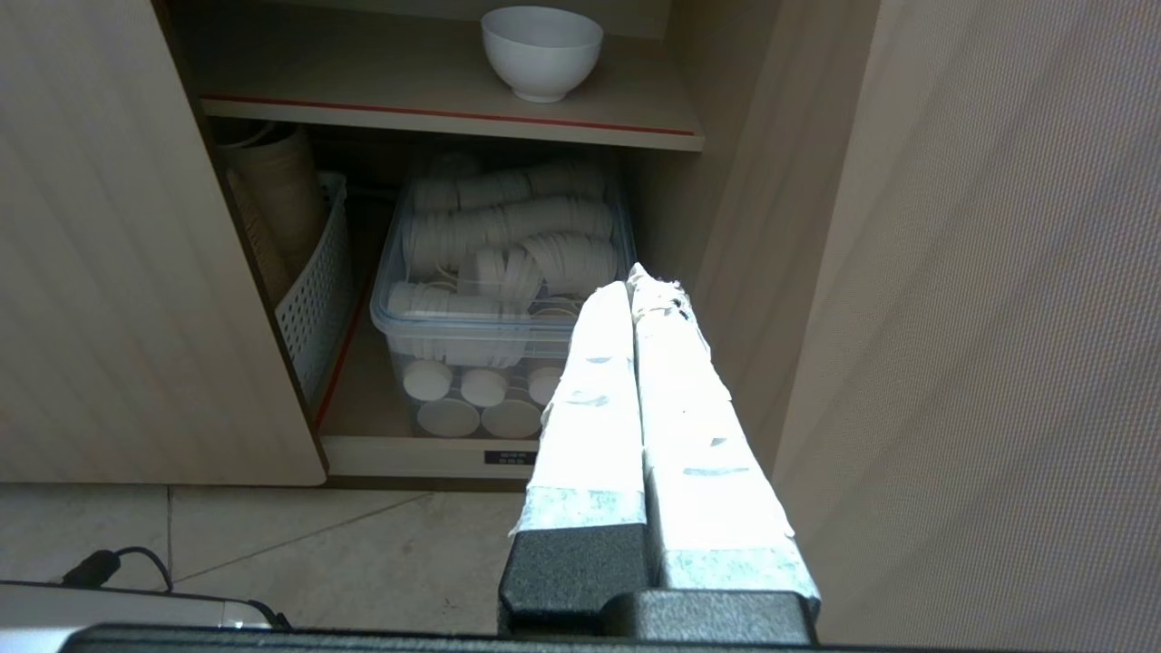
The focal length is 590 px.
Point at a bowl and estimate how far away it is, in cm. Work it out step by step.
Location: (526, 28)
Opposite edges: (486, 54), (598, 54)
Apparent size = 598 - 486 = 112 px
Real size: about 10.3 cm
Distance from the camera = focal length * real size / apparent size = 590 * 10.3 / 112 = 54.3 cm
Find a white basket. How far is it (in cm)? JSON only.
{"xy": [312, 309], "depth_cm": 73.6}
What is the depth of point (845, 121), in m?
0.32
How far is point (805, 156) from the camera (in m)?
0.36
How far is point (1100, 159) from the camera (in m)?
0.19
